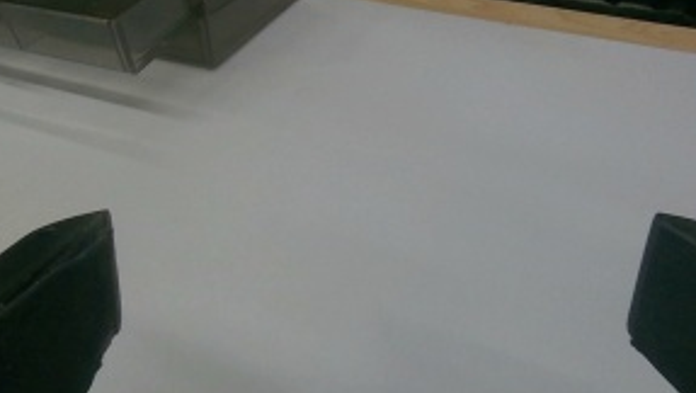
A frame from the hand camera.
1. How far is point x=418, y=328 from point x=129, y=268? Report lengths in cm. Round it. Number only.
12
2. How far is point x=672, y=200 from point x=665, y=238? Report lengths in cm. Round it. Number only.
21
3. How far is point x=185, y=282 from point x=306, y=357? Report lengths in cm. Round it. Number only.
6
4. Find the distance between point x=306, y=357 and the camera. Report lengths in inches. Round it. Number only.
7
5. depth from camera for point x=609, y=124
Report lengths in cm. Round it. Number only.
31
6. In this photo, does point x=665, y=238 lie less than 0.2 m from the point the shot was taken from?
yes
